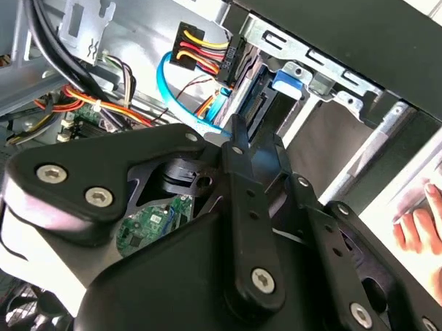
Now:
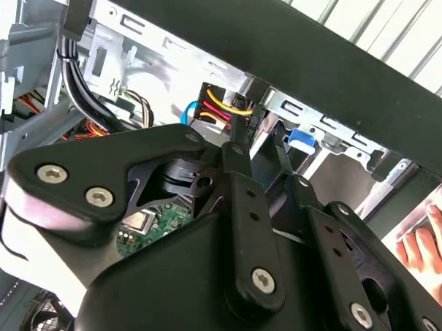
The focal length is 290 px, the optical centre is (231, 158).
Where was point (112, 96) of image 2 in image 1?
[91, 58]
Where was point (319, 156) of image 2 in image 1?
[307, 104]
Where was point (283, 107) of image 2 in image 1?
[264, 38]
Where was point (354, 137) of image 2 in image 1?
[344, 75]
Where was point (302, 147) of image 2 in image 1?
[288, 91]
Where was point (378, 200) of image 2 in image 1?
[370, 153]
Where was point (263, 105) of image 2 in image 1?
[242, 36]
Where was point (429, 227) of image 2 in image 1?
[427, 208]
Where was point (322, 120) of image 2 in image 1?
[308, 54]
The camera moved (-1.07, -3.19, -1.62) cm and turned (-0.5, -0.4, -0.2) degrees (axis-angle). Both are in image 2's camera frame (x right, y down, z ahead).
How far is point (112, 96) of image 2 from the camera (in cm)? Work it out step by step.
Same point in image 1: (91, 58)
Lens distortion: small
Corrected for the turn = (91, 58) rotated by (0.5, 0.4, 0.2) degrees = (93, 55)
Parallax in y = 55 - 96 = -41 px
Pixels from centre = 55 - 158 = -103 px
Depth = (focal length · move down - pixels from centre · move ahead) / parallax = (290 · (-3.19) - (-103) · (-1.62)) / (-41) = (-925.1 - 166.86) / (-41) = -1091.96 / (-41) = 26.6 cm
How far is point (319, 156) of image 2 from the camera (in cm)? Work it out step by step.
Same point in image 1: (307, 104)
Lens distortion: small
Corrected for the turn = (307, 104) rotated by (0.5, 0.4, 0.2) degrees = (309, 102)
Parallax in y = 102 - 156 = -54 px
Pixels from centre = 102 - 158 = -56 px
Depth = (focal length · move down - pixels from centre · move ahead) / parallax = (290 · (-3.19) - (-56) · (-1.62)) / (-54) = (-925.1 - 90.72) / (-54) = -1015.82 / (-54) = 18.8 cm
